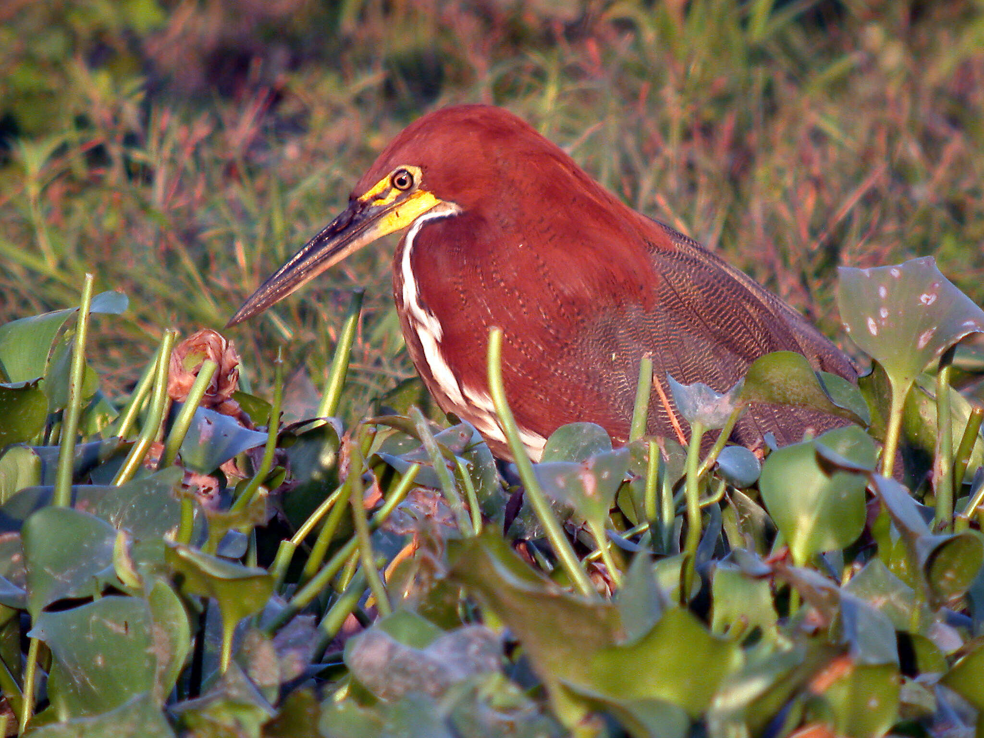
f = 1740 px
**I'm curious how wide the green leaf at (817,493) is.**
59 mm

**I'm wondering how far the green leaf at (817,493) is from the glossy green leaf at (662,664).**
182 mm

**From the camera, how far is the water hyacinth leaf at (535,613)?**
776 mm

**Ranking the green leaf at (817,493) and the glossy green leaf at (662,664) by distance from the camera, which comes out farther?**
the green leaf

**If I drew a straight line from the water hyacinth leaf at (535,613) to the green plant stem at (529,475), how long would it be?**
126 mm

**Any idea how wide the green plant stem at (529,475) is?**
7 mm

